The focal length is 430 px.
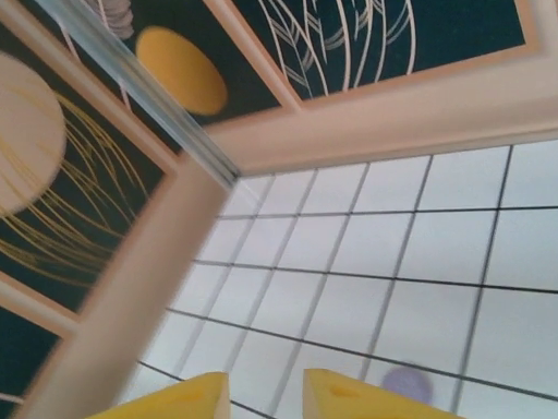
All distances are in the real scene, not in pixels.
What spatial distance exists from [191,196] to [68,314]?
325mm

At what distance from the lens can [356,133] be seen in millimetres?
699

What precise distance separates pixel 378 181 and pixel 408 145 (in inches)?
2.81

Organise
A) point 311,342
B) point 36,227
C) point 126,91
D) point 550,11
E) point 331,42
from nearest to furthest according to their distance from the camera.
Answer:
point 550,11
point 311,342
point 331,42
point 36,227
point 126,91

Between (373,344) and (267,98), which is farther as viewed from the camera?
(267,98)

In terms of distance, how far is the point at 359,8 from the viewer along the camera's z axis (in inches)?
20.65

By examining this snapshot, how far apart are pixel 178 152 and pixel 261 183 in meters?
0.185

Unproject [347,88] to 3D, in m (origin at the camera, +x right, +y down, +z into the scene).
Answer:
(0.097, -0.172, 0.633)

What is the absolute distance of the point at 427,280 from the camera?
1.634ft

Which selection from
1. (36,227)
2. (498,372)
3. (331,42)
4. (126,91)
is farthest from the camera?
(126,91)

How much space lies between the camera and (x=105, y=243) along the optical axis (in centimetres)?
74.3

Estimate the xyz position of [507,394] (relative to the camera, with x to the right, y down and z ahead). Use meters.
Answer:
(0.203, 0.164, 0.382)

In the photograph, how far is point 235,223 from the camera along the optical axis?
796mm

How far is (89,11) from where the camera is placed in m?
0.710

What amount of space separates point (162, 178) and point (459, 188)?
0.535 metres

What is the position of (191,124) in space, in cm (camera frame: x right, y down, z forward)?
(-17.4, -16.7, 85.5)

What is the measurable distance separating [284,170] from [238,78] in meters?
0.190

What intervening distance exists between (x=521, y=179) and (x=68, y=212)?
661 mm

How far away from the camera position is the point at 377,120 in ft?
2.162

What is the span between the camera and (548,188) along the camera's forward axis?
0.485 m

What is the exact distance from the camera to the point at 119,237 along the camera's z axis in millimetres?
762

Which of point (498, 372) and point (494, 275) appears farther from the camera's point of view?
point (494, 275)

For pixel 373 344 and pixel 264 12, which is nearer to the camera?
pixel 373 344
